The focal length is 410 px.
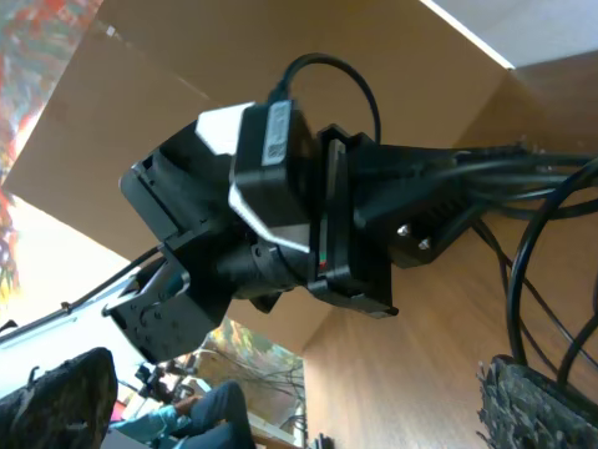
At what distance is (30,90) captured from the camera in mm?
2222

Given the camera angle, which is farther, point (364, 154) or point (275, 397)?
point (275, 397)

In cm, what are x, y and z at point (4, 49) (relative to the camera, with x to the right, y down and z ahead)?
(-157.8, -93.8, 216.6)

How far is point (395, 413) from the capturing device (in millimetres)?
549

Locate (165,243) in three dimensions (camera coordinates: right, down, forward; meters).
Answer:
(-0.089, 0.013, 0.270)

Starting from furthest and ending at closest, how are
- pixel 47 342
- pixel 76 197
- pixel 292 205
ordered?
pixel 76 197 → pixel 47 342 → pixel 292 205

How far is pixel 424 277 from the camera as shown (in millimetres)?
685

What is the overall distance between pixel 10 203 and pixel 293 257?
107.70 inches

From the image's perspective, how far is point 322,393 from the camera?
774mm

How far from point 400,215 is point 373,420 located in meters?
0.493

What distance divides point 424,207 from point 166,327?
193 millimetres

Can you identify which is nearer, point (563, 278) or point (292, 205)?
point (292, 205)

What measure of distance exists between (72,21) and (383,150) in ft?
8.272

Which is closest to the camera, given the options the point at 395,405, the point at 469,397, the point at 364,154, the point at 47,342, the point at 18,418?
the point at 18,418

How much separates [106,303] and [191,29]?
2.231 feet

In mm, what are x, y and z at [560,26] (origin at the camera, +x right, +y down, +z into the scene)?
(411, -311, 625)

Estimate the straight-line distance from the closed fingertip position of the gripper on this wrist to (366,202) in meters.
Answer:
0.117

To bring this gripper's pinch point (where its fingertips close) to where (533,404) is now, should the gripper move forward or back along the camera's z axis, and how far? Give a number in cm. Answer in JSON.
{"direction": "back", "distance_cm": 2.0}

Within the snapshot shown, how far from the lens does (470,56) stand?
82.9 cm

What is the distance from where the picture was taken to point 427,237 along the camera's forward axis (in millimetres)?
217

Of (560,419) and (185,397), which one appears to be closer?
(560,419)

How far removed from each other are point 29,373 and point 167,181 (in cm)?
22.3

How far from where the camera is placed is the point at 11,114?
2.252m

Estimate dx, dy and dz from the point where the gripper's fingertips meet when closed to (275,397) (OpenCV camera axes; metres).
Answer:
(-0.146, 1.053, 2.451)

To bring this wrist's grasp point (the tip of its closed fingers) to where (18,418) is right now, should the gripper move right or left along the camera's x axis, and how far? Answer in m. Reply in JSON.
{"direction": "left", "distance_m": 0.045}

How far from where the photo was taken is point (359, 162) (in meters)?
0.211

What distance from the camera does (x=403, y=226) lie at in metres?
0.202
